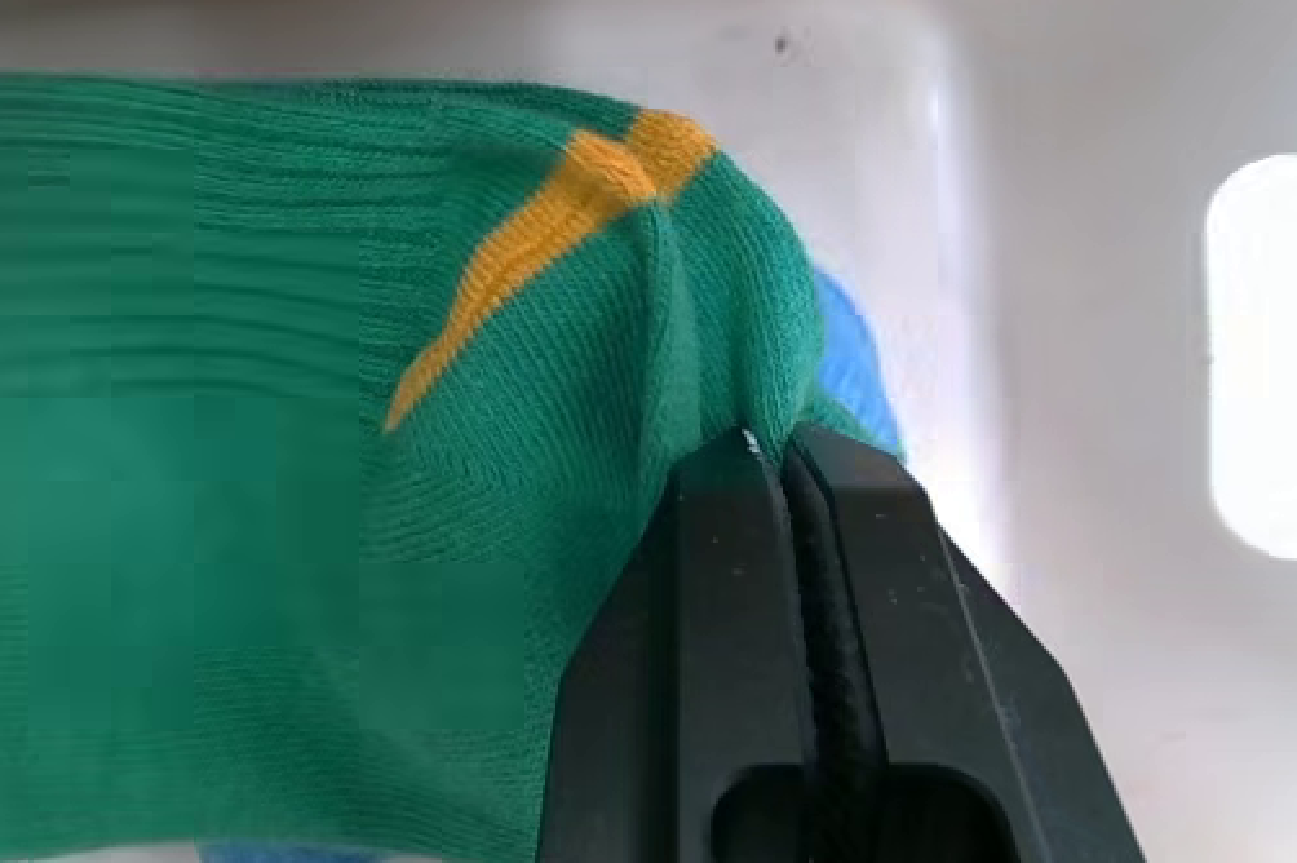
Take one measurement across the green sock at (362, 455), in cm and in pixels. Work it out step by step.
Actual size ≈ 9.3 cm
Endpoints: (357, 849), (367, 84)
Apparent size = √((367 - 357)² + (849 - 84)²) = 765 px
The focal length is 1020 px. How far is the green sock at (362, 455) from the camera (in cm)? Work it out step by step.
Distance from the camera = focal length · actual size / apparent size = 1020 · 9.3 / 765 = 12.4 cm
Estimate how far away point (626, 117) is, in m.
0.107
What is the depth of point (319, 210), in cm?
11.4
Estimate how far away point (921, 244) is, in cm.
17.2
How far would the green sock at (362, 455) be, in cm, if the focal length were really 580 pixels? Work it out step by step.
Distance from the camera = focal length · actual size / apparent size = 580 · 9.3 / 765 = 7.1 cm
